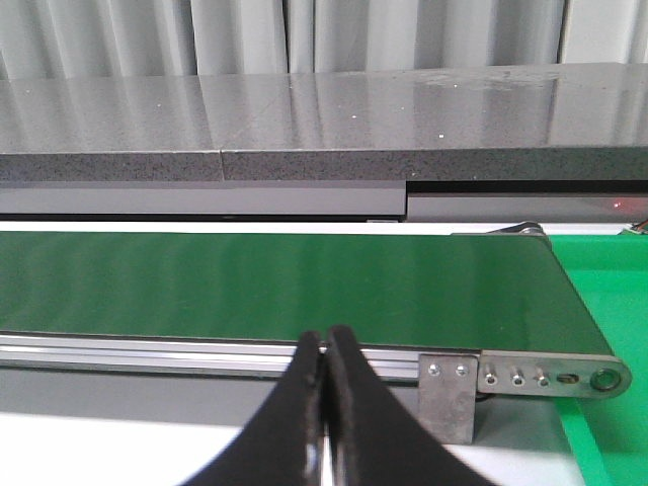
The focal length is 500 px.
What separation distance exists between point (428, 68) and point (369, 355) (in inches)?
39.84

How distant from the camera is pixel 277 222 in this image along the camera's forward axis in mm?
644

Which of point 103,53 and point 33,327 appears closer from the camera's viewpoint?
point 33,327

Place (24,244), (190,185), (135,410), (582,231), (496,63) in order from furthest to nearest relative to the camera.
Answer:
(496,63), (190,185), (582,231), (24,244), (135,410)

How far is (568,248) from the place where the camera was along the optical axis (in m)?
0.485

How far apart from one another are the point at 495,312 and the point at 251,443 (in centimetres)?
28.1

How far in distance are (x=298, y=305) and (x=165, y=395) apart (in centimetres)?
12.5

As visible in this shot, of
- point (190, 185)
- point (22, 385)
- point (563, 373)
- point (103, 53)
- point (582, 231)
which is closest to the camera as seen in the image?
point (563, 373)

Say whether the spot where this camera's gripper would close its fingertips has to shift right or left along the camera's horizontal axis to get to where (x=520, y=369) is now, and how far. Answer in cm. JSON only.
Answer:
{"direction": "right", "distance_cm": 11.0}

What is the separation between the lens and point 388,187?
60.2 cm

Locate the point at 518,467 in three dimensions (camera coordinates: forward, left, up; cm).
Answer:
(30.1, -11.8, -14.1)

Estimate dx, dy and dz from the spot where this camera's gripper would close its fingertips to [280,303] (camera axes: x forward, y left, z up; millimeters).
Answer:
(227, 30, -18)

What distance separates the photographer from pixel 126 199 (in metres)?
0.655

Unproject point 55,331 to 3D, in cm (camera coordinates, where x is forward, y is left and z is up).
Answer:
(32.8, 17.3, -6.5)

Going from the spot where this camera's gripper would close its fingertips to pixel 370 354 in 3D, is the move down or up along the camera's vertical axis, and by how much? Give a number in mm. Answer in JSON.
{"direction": "down", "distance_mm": 42}

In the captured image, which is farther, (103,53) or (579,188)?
(103,53)

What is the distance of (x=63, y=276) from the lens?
391 millimetres

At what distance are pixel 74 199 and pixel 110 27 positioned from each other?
732mm

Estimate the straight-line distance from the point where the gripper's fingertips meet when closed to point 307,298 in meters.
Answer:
0.233

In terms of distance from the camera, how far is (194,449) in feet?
1.067

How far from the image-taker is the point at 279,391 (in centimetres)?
8.6

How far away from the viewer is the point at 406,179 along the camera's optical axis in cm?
57.9

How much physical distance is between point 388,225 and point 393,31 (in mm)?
688

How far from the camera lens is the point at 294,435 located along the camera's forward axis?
0.072m

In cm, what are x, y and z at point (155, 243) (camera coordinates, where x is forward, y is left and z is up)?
(43.6, 14.4, -1.1)

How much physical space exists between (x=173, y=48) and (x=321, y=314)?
1.057 m

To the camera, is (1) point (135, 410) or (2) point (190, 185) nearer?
(1) point (135, 410)
